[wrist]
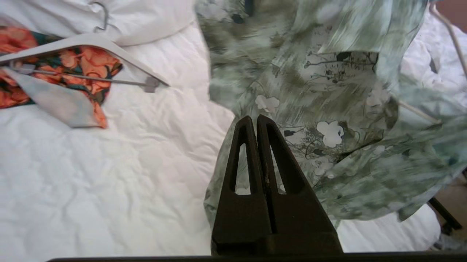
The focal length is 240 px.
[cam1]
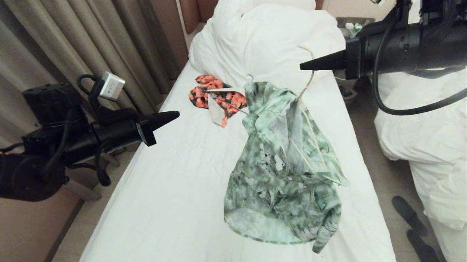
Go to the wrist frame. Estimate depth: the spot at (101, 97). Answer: The scene depth at the spot at (101, 97) is 656 millimeters.
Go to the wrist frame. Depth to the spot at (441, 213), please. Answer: The depth of the spot at (441, 213) is 1385 millimeters.
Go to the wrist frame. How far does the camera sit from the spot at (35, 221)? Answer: The range from the camera to the spot at (35, 221) is 466 millimeters.
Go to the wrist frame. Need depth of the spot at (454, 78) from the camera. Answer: The distance from the camera to the spot at (454, 78) comes out to 1109 millimeters.
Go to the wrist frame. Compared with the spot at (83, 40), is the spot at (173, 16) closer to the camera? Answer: nope
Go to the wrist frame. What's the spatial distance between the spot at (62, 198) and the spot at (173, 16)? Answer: Straight-line distance, the spot at (62, 198) to the spot at (173, 16): 655 millimeters.
